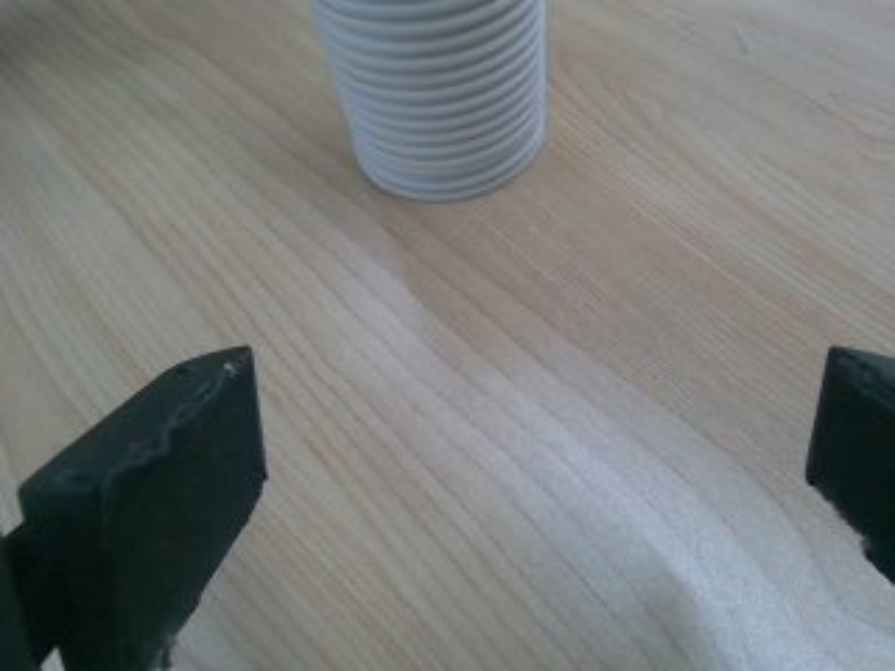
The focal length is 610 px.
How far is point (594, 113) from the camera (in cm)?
23.4
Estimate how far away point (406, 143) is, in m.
0.20
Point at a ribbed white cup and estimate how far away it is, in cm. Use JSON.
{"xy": [437, 62], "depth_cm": 16.9}
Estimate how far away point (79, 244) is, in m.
0.22
